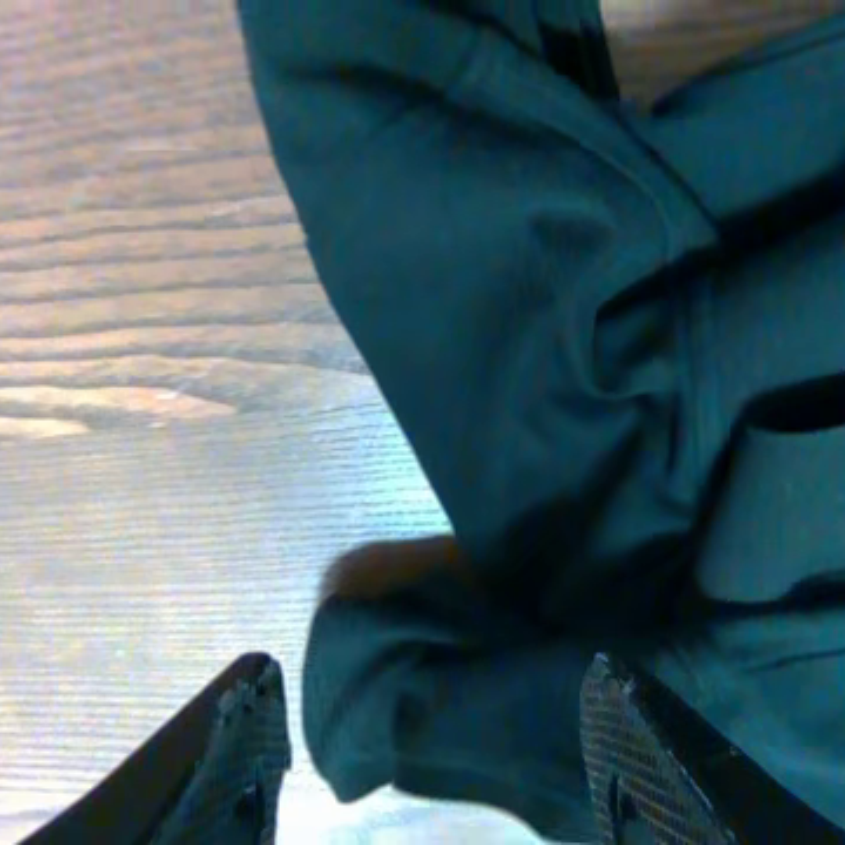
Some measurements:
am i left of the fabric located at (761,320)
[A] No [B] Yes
B
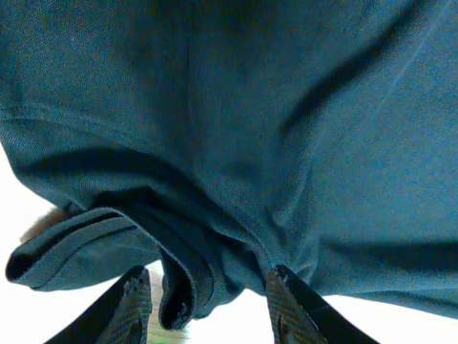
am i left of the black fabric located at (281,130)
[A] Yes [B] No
A
